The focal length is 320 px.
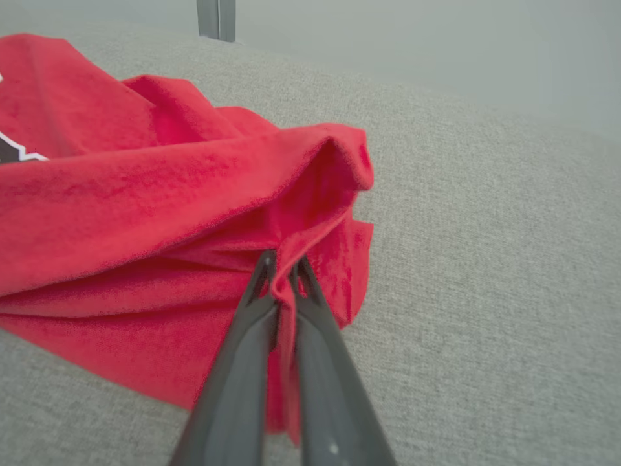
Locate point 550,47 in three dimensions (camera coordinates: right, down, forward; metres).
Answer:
(0.385, -0.298, 0.542)

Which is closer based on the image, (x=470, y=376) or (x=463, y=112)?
(x=470, y=376)

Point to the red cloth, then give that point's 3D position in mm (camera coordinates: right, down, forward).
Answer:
(128,195), at (-64, -13, 104)

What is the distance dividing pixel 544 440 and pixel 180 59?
323 mm

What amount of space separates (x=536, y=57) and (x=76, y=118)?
26.84 inches

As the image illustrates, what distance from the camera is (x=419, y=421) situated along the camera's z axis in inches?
4.80

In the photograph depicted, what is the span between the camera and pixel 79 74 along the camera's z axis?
136 millimetres

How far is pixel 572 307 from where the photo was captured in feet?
0.56

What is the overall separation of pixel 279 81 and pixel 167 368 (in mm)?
229

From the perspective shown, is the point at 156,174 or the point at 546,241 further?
the point at 546,241

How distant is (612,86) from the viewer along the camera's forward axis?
574 millimetres

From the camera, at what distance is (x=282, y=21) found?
555 millimetres

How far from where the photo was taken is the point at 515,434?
0.13m

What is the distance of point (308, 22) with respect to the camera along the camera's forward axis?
1.811 feet

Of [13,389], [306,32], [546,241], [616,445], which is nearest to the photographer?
[13,389]

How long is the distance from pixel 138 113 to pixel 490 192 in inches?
8.33

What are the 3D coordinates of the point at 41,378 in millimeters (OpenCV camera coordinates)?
(-94, 52, 99)

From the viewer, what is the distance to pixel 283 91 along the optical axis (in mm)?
247
